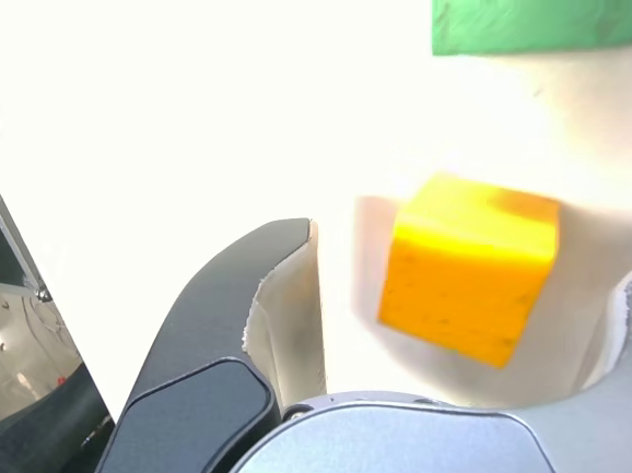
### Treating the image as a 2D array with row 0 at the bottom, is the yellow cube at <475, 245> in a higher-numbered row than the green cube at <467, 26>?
no

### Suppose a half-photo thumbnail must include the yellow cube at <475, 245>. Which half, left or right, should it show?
right

